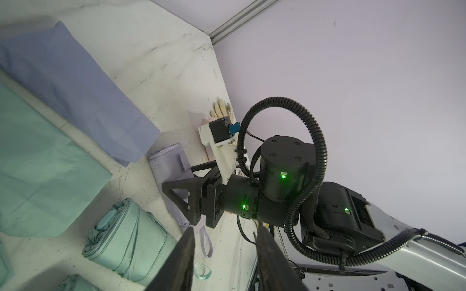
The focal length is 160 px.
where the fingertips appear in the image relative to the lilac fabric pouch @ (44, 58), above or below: below
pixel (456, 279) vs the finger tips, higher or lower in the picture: lower
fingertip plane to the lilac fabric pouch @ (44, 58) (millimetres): 137
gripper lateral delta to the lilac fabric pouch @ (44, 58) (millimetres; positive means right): -203
